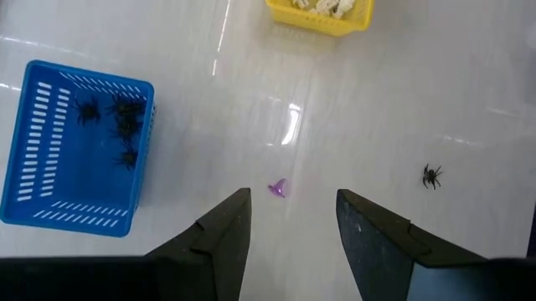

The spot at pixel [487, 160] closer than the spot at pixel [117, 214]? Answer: no
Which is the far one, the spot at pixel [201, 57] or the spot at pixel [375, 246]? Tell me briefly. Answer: The spot at pixel [201, 57] is more distant.
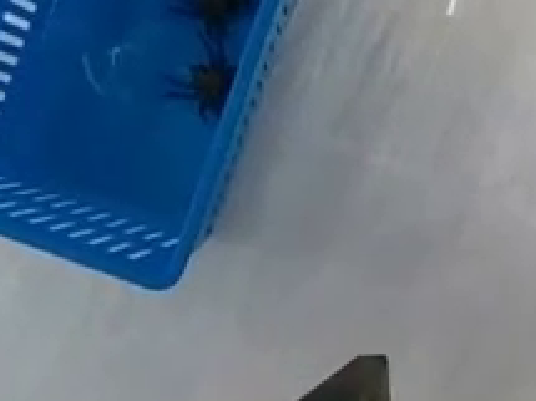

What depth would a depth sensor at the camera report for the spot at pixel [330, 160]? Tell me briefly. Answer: 31.1cm, roughly.
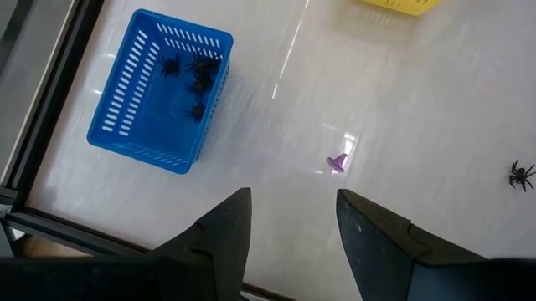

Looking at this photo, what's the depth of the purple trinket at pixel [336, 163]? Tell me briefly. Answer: It's roughly 31.9cm from the lens.
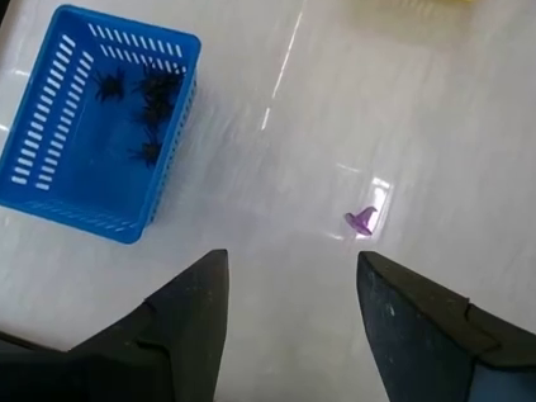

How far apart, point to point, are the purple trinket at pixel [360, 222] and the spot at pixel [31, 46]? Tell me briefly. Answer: It's about 32.1cm.
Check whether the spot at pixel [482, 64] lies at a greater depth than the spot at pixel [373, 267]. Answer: yes
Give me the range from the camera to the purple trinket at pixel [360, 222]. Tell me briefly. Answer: 32.5cm.
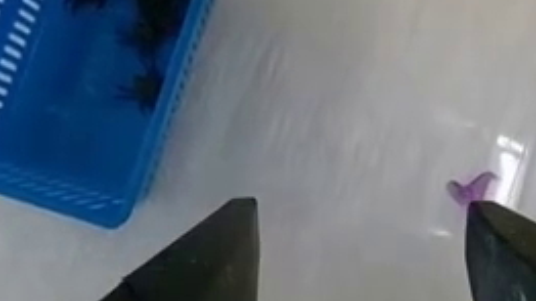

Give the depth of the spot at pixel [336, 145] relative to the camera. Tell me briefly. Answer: 34.2cm, roughly.
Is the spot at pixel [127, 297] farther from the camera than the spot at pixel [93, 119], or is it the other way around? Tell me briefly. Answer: The spot at pixel [93, 119] is more distant.
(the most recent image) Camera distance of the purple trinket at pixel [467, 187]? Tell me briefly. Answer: Close to 33.0cm.
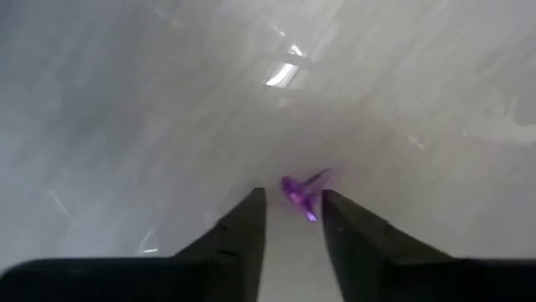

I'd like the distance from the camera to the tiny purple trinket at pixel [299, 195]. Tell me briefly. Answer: That's 10.9cm.
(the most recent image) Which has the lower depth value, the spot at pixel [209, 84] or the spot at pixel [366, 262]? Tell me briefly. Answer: The spot at pixel [366, 262], I think.
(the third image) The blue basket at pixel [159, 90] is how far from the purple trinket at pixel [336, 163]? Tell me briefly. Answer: 23.2cm
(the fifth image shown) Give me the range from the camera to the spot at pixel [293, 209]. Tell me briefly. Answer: I'd say 34.0cm.
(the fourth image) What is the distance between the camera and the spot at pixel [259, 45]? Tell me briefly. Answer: The spot at pixel [259, 45] sits about 34.5cm away.
